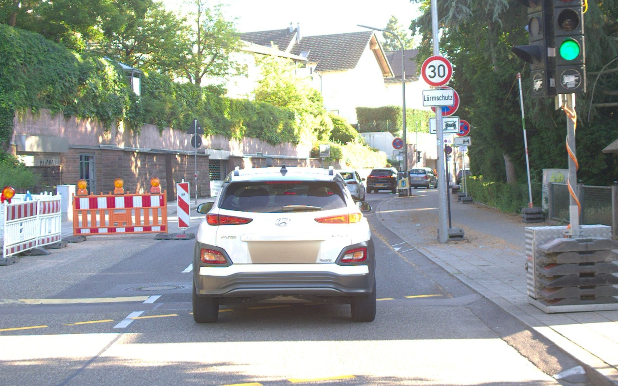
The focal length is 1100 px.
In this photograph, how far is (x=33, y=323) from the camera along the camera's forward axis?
38.1 feet

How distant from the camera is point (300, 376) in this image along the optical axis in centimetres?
838

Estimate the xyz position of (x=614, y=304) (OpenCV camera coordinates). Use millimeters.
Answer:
(2939, 1090, 10532)

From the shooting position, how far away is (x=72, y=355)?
944 centimetres

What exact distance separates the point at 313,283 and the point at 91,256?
11652mm

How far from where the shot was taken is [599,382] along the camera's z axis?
776cm

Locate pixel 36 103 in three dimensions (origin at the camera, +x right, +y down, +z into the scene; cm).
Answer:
(-902, -285, 3679)

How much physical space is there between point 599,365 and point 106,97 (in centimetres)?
3614

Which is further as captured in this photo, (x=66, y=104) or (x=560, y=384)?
(x=66, y=104)

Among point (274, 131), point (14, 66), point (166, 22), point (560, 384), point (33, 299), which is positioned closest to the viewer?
point (560, 384)

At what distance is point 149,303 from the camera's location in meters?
13.2

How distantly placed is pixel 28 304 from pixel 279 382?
620cm

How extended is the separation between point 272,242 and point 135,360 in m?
1.72

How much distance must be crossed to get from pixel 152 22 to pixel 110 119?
46.0ft

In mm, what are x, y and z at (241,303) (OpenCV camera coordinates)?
(-603, 1044, 10094)

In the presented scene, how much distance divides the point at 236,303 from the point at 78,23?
122 ft

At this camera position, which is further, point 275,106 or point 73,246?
point 275,106

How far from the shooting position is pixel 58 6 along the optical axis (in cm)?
4054

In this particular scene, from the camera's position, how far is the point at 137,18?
1885 inches

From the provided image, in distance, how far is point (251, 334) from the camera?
1055cm

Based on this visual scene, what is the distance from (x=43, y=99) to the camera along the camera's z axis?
123 feet

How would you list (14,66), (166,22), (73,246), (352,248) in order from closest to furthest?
1. (352,248)
2. (73,246)
3. (14,66)
4. (166,22)

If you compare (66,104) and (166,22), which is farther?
(166,22)
